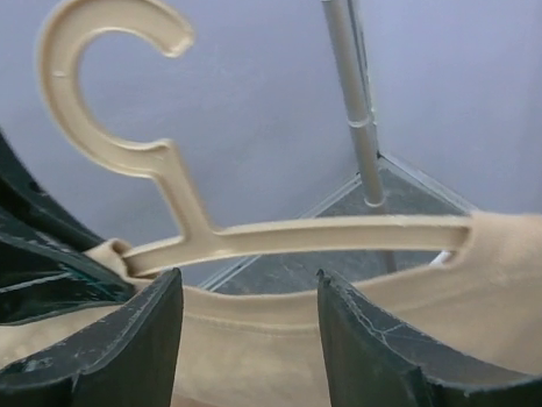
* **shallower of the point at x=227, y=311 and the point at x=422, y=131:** The point at x=227, y=311.
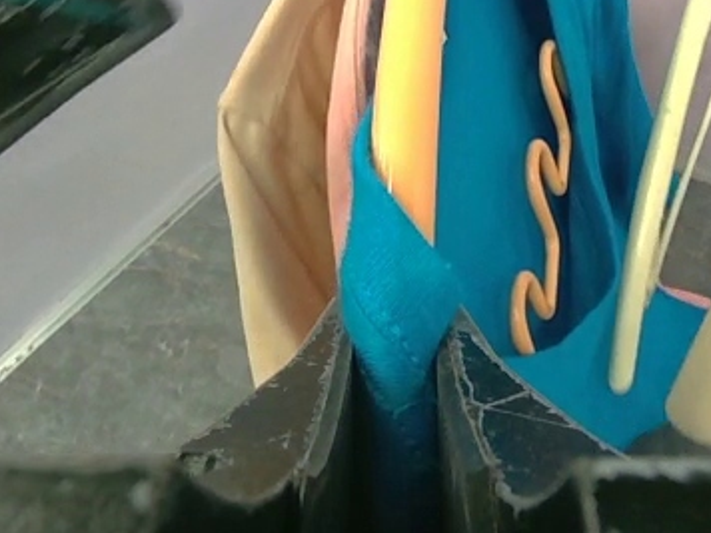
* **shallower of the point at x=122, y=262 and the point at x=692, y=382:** The point at x=692, y=382.
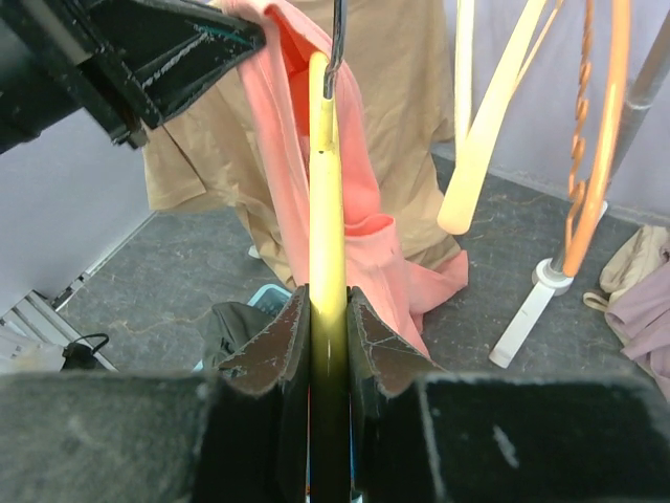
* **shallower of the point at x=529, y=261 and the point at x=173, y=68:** The point at x=173, y=68.
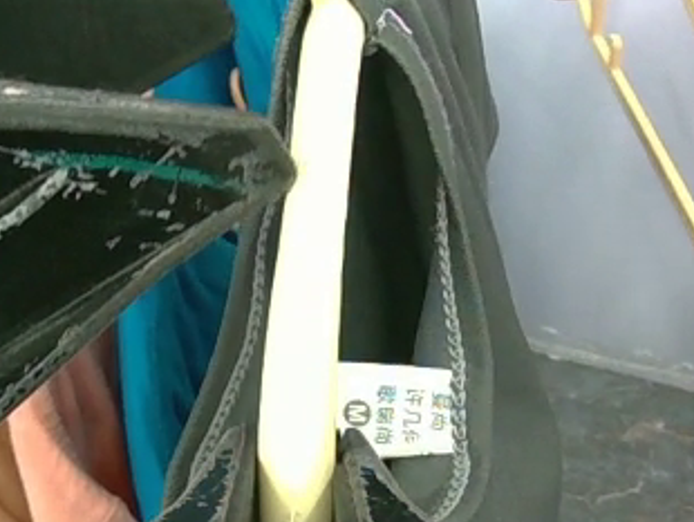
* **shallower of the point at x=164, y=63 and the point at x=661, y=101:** The point at x=164, y=63.
